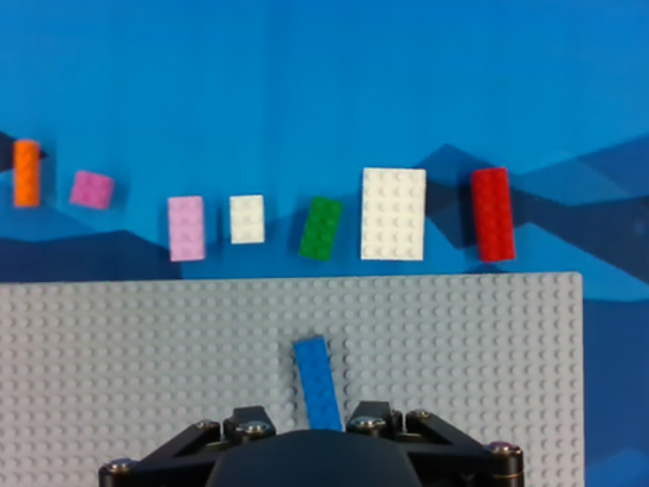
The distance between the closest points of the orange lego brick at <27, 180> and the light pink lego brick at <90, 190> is 16 mm.
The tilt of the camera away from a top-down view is 2°.
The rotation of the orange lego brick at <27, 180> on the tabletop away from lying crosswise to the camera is 87°.
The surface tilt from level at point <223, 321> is 2°.
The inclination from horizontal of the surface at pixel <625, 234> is 0°.
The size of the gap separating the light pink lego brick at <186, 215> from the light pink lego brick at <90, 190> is 29 mm.
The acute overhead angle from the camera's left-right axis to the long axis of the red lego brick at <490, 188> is 85°.
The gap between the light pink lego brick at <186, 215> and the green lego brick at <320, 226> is 49 mm.
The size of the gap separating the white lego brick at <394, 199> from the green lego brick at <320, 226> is 12 mm.
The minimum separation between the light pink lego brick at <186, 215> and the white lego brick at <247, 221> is 14 mm.
